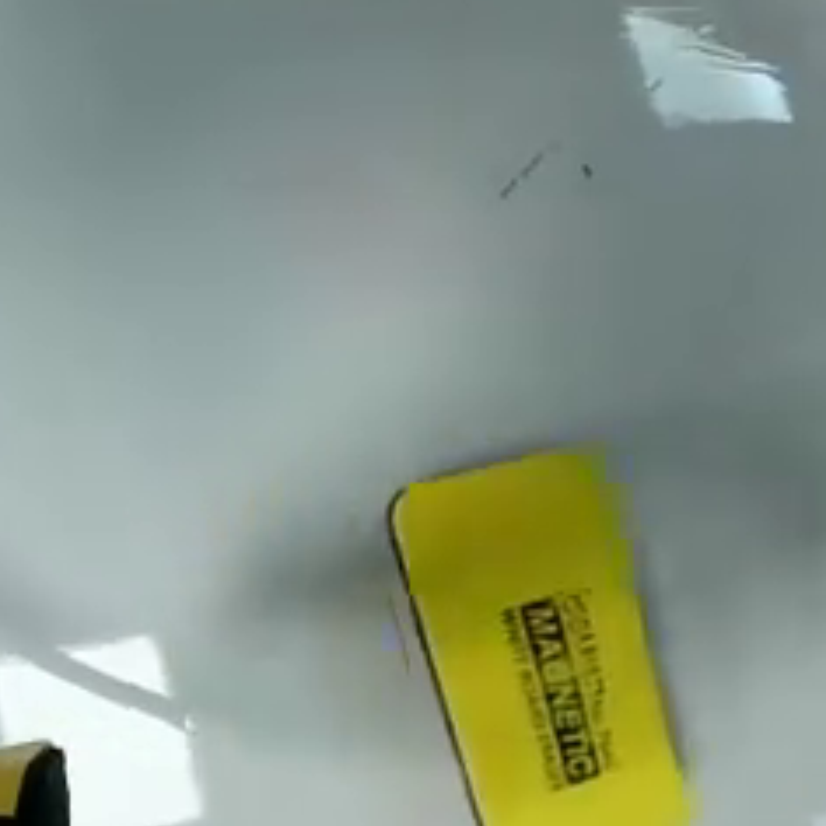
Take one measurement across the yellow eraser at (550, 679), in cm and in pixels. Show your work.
Actual size ≈ 4.8 cm
Edges: (447, 705), (647, 655)
Size in pixels = √((647 - 447)² + (705 - 655)²) = 206 px
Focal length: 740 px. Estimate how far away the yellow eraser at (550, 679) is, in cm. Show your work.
Distance from the camera = focal length × actual size / size in pixels = 740 × 4.8 / 206 = 17.2 cm
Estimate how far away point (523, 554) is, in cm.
16.3
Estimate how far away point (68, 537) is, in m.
0.167
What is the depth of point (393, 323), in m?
0.188
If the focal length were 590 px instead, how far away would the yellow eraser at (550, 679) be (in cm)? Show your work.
Distance from the camera = focal length × actual size / size in pixels = 590 × 4.8 / 206 = 13.7 cm
